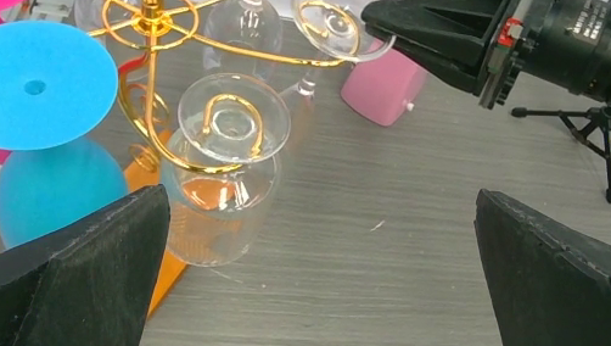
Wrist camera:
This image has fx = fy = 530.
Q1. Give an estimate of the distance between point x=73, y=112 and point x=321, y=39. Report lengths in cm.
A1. It's about 14.7cm.

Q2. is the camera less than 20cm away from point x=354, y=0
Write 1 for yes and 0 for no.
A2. 0

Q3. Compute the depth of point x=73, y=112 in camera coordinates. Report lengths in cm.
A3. Estimated at 24.3cm.

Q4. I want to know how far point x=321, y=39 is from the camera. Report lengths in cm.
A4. It's roughly 31.6cm from the lens.

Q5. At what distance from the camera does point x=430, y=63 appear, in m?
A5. It's roughly 0.323m from the lens.

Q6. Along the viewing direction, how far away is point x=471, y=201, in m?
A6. Roughly 0.695m.

